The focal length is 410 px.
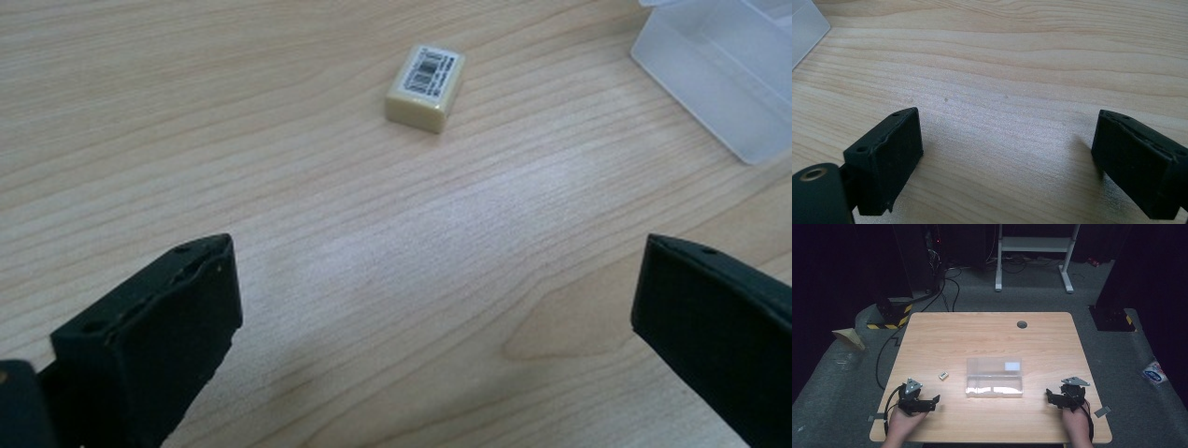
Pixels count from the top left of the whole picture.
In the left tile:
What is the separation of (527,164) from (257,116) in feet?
0.344

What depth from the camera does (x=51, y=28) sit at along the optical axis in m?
0.178

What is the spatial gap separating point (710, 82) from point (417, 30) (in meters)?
0.120

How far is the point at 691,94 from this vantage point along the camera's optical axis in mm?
162

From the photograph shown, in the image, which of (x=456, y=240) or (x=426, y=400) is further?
(x=456, y=240)

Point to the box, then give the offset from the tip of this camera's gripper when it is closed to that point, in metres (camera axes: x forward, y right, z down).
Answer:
[714, 81], offset (0.039, 0.111, -0.062)

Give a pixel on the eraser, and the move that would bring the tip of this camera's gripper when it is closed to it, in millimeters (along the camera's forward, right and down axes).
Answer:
(426, 86), offset (35, 2, -58)

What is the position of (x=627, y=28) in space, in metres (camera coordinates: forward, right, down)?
(0.189, 0.109, -0.092)

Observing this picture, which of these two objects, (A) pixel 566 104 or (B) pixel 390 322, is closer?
(B) pixel 390 322

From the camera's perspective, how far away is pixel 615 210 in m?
0.141

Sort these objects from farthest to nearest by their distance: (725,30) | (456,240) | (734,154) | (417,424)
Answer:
(725,30), (734,154), (456,240), (417,424)

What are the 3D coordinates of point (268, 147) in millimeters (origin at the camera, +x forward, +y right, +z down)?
(150, -47, -29)

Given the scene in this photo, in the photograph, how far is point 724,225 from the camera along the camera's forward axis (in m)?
0.139

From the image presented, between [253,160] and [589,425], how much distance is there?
0.135 m

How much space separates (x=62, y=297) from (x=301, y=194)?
0.077 meters

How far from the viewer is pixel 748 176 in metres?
0.150

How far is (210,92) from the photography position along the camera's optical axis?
6.40 inches

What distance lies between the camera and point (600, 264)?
0.131 meters

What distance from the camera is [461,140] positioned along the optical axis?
154mm
